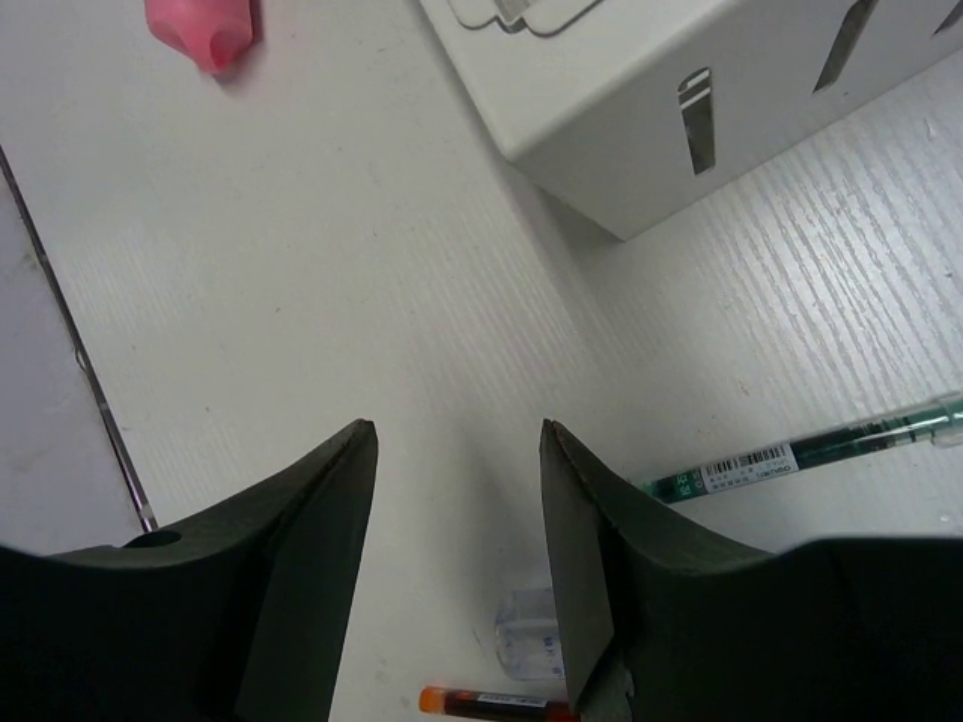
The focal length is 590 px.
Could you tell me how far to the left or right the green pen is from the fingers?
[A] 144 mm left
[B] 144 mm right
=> B
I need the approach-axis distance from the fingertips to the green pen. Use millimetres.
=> 19 mm.
